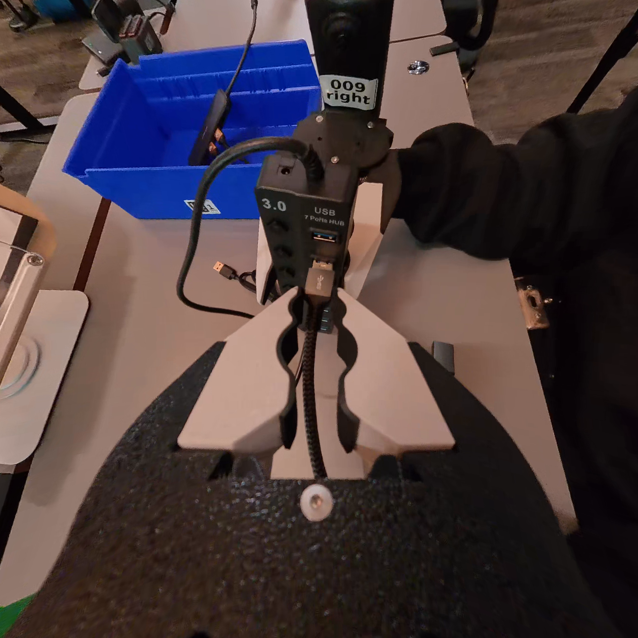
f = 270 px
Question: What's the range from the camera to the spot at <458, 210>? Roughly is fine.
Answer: 29cm.

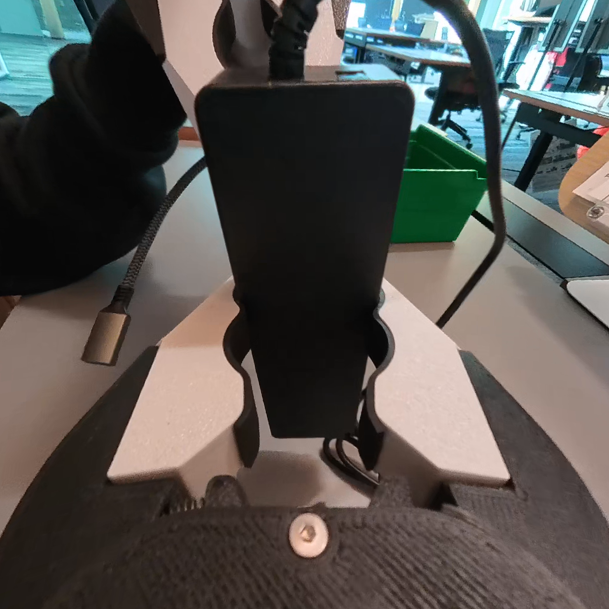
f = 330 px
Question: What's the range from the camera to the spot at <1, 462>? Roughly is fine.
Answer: 20cm.

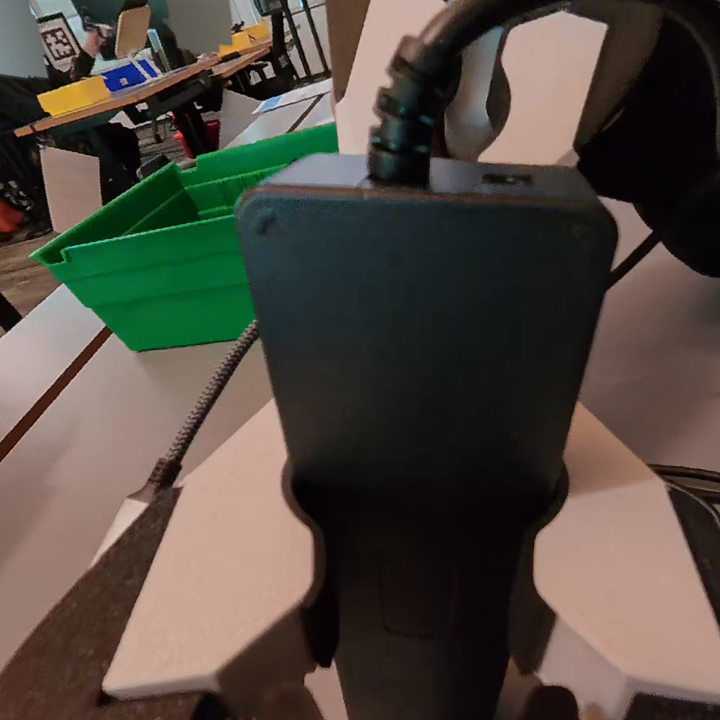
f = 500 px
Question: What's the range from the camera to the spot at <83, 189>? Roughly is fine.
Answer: 328cm.

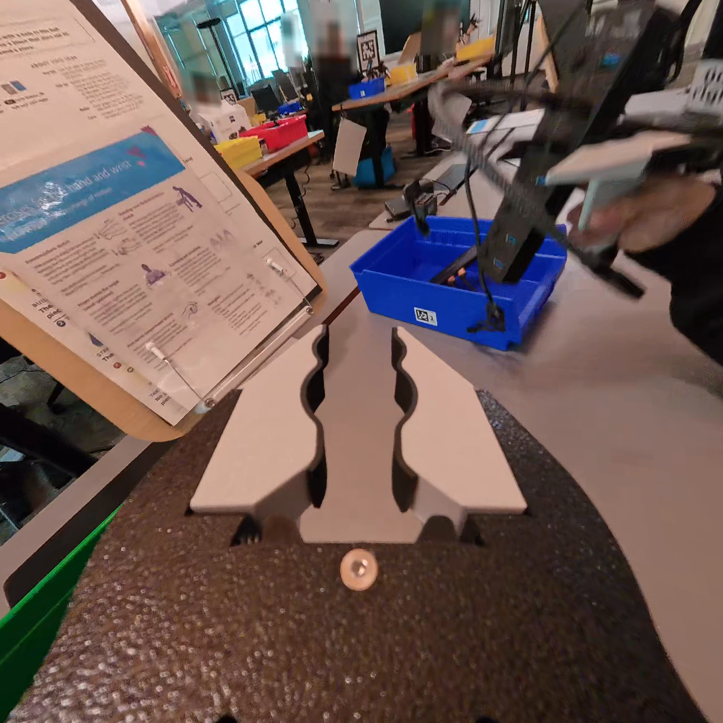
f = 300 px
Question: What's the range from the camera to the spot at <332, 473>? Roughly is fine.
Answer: 38cm.

